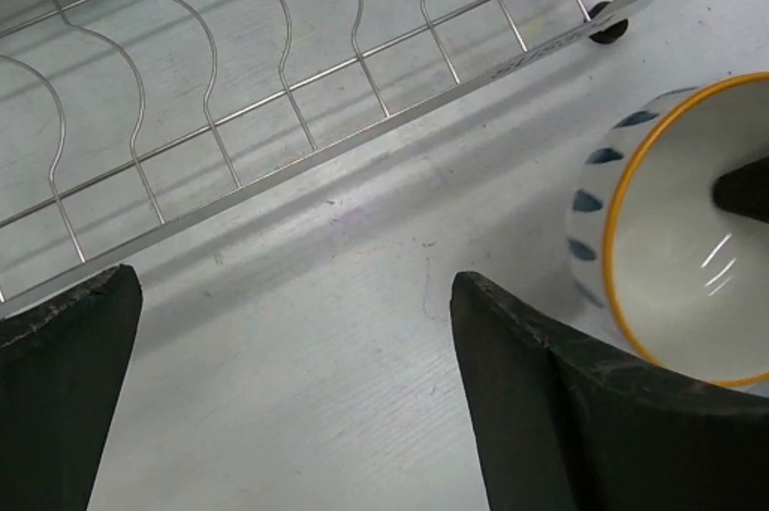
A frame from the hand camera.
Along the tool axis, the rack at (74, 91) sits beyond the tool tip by 17 cm.
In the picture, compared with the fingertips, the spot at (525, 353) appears lower.
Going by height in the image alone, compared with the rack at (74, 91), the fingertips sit lower.
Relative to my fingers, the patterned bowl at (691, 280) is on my right.
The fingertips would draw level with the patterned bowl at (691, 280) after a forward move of 5 cm.
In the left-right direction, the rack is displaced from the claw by 12 cm to the left.
